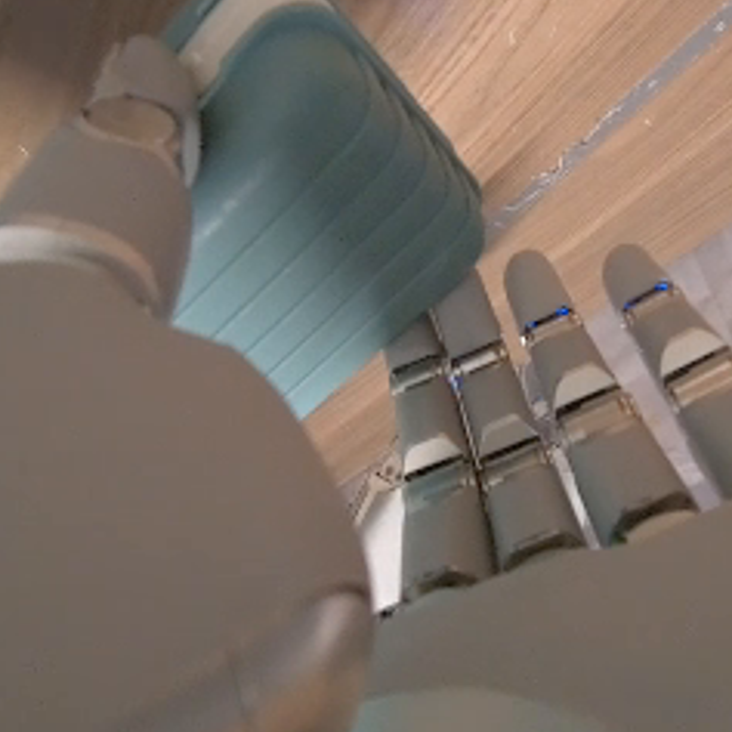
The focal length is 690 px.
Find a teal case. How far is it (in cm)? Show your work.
Pixel: (335, 199)
Opposite edges: (201, 100), (399, 329)
Span in pixels = sqrt((399 - 201)^2 + (329 - 100)^2) = 303 px
True span: about 5.6 cm
Depth = focal length * true span / span in pixels = 690 * 5.6 / 303 = 12.8 cm
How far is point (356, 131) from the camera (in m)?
0.11
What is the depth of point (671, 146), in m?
0.42
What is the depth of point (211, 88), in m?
0.11
